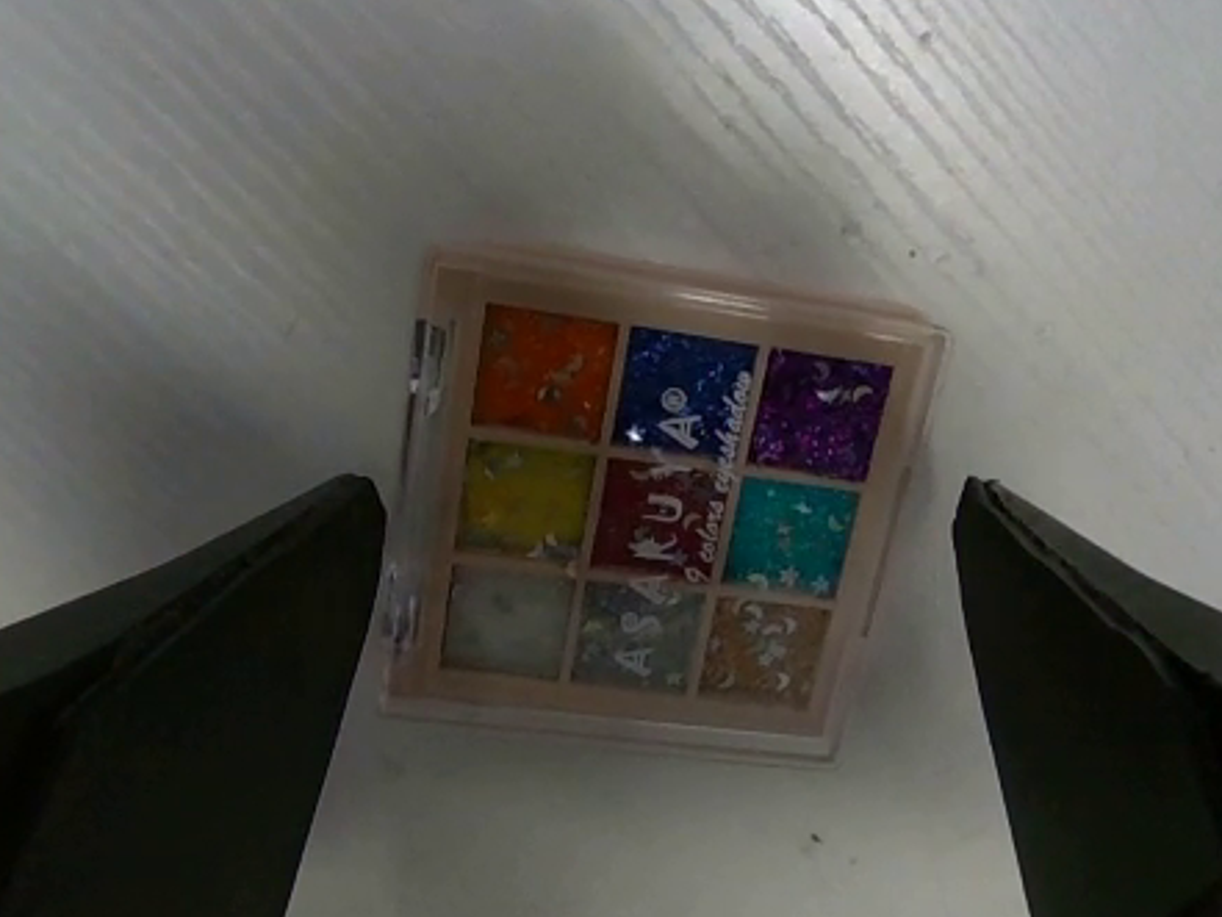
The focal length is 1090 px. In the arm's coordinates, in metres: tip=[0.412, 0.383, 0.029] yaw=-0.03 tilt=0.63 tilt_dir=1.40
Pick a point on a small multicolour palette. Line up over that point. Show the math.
Small multicolour palette: at (660, 458)
Spot straight below the gripper: (663, 485)
Offset right in the picture ~ 0.000 m
Offset up in the picture ~ 0.004 m
Picture right, in the arm's axes = (cos(yaw), sin(yaw)) = (cos(-0.03), sin(-0.03)) = (1.000, -0.030)
Picture up, in the arm's axes = (-sin(yaw), cos(yaw)) = (0.030, 1.000)
Move = offset right * picture right + offset up * picture up = 0.000 * (1.000, -0.030) + 0.004 * (0.030, 1.000) = (0.000, 0.004) m
Goal = tip + move = (0.412, 0.383) + (0.000, 0.004) = (0.412, 0.387) m
Length of the move = sqrt(0.000**2 + 0.004**2) = 0.004 m
Lined up before moving (within 0.02 m)? 0.004 < 0.02, so yes
